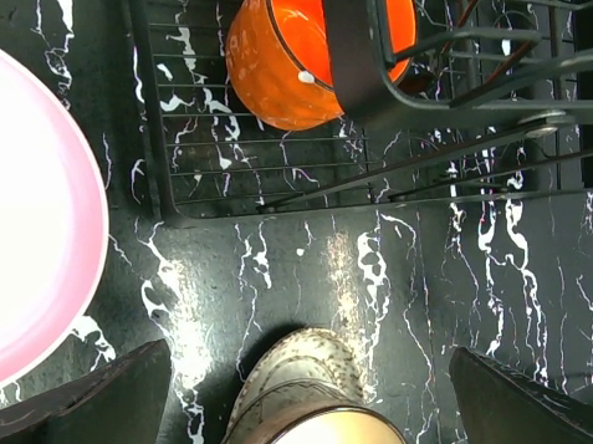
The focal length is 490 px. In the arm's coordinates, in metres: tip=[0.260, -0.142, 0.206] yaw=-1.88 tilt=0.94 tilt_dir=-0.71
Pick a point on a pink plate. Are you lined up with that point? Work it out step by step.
Pink plate: at (13, 194)
Where the gripper would land if lowered straight down: (177, 314)
Error right in the image ≈ -0.093 m
Error up in the image ≈ 0.071 m
Image right, in the arm's axes = (cos(yaw), sin(yaw)) = (cos(-1.88), sin(-1.88)) = (-0.304, -0.953)
Image up, in the arm's axes = (-sin(yaw), cos(yaw)) = (0.953, -0.304)
Move = error right * image right + error up * image up = -0.093 * (-0.304, -0.953) + 0.071 * (0.953, -0.304) = (0.096, 0.067) m
New position = tip + move = (0.260, -0.142) + (0.096, 0.067) = (0.356, -0.075) m
Distance to move = sqrt(0.096^2 + 0.067^2) = 0.117 m
Lined up (within 0.02 m)? 0.117 >= 0.02, so no
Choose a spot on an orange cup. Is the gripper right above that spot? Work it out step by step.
Orange cup: at (277, 51)
Where the gripper would land if lowered straight down: (177, 314)
Error right in the image ≈ 0.028 m
Error up in the image ≈ 0.139 m
Image right, in the arm's axes = (cos(yaw), sin(yaw)) = (cos(-1.88), sin(-1.88)) = (-0.304, -0.953)
Image up, in the arm's axes = (-sin(yaw), cos(yaw)) = (0.953, -0.304)
Move = error right * image right + error up * image up = 0.028 * (-0.304, -0.953) + 0.139 * (0.953, -0.304) = (0.124, -0.069) m
New position = tip + move = (0.260, -0.142) + (0.124, -0.069) = (0.384, -0.211) m
Distance to move = sqrt(0.124^2 + (-0.069)^2) = 0.142 m
Lined up (within 0.02 m)? 0.142 >= 0.02, so no
